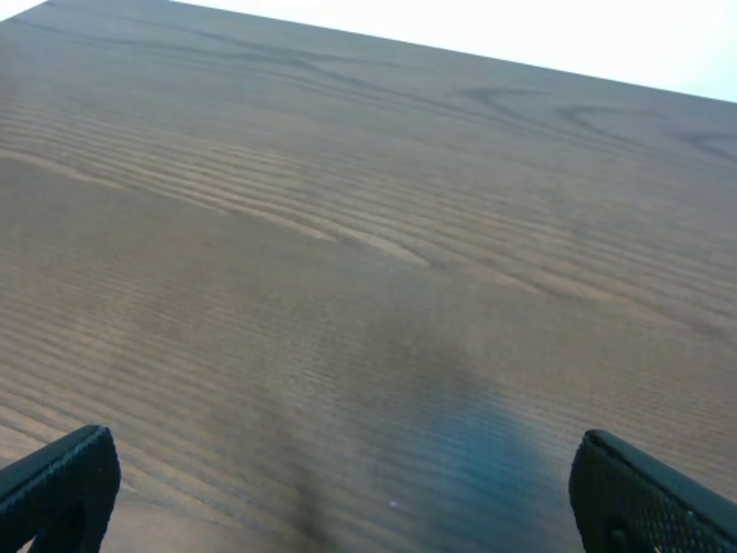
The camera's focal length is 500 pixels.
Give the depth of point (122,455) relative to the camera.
Looks like 21.8 cm.

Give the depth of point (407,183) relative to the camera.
Looks like 38.0 cm.

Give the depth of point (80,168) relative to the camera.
Looks like 35.6 cm.

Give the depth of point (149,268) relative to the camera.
Looks like 29.6 cm.

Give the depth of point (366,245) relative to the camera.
Looks like 32.9 cm.

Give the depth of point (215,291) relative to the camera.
Looks like 28.9 cm.

